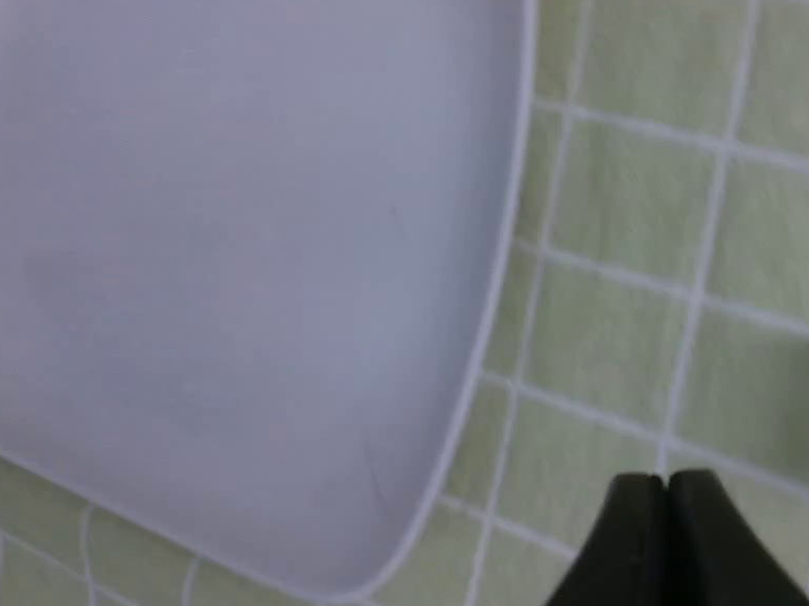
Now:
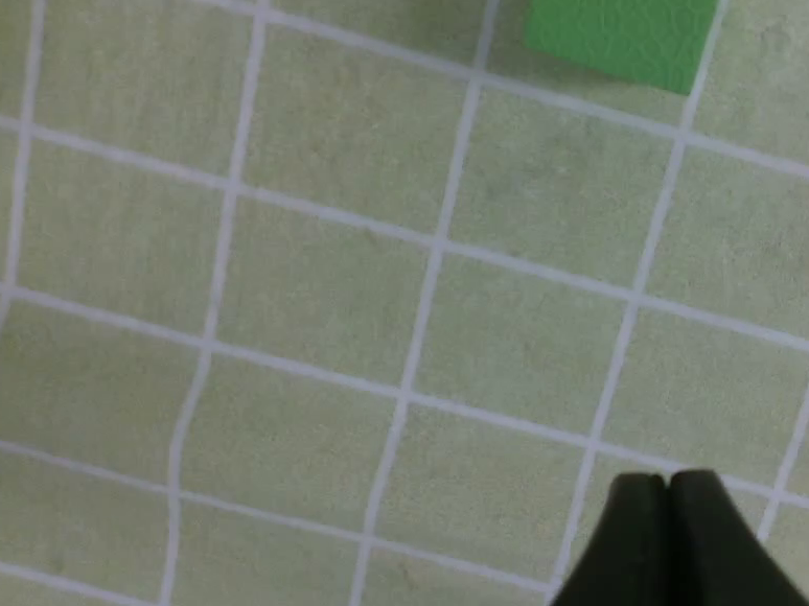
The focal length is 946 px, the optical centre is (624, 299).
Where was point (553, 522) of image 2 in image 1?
out of view
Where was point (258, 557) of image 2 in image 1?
out of view
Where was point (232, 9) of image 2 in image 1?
[643, 438]
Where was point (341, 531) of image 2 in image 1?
out of view
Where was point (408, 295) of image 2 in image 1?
out of view
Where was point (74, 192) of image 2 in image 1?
[513, 566]
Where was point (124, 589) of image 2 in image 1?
out of view
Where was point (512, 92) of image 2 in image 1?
out of view
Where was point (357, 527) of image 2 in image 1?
out of view
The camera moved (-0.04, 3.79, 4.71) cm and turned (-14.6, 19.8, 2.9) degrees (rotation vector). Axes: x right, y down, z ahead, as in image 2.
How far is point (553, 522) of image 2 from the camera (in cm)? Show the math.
In image 1: out of view, so can't triangulate
Depth by eye ≈ 24.5 cm
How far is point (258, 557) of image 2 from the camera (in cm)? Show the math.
In image 1: out of view, so can't triangulate
Depth by eye ≈ 24.9 cm
